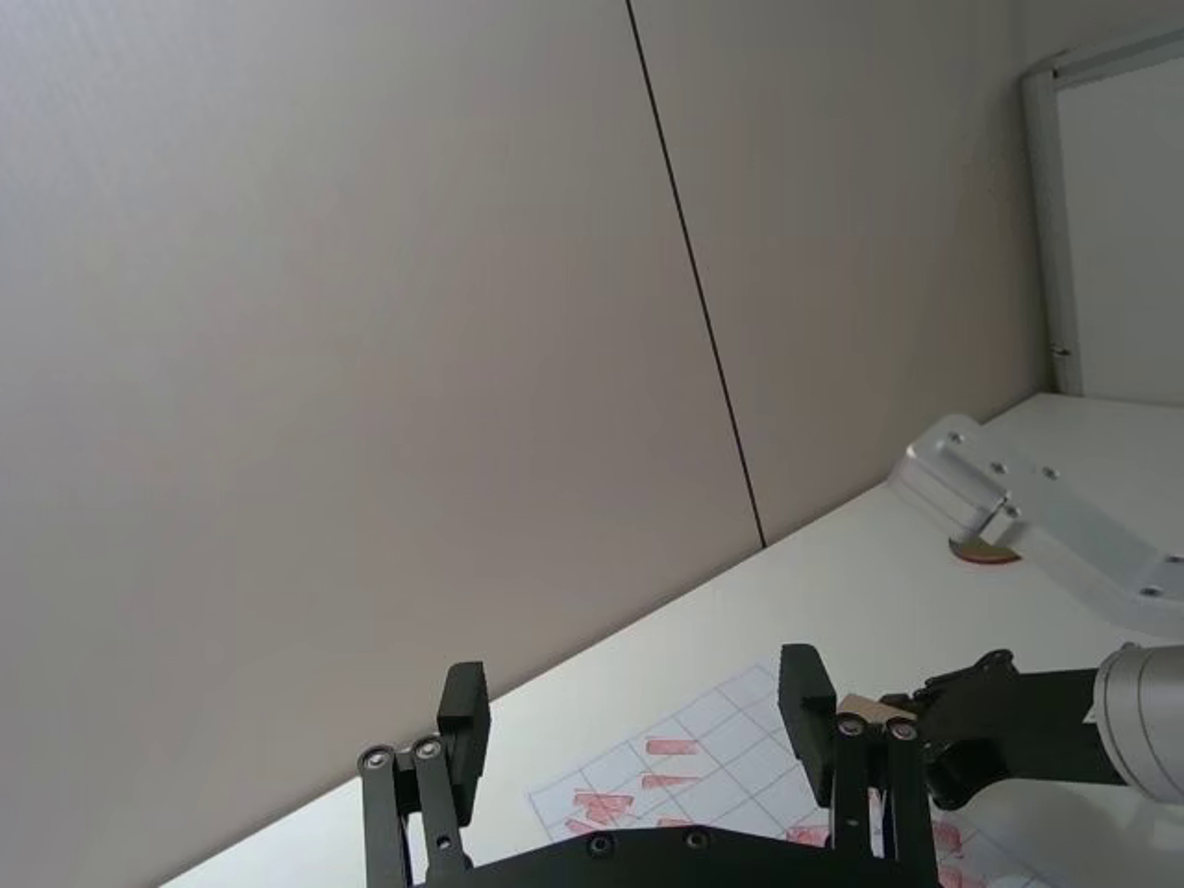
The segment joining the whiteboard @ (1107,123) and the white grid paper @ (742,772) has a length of 72.0 cm.
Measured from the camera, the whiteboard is 72.1 cm away.
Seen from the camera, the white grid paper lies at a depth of 46.3 cm.
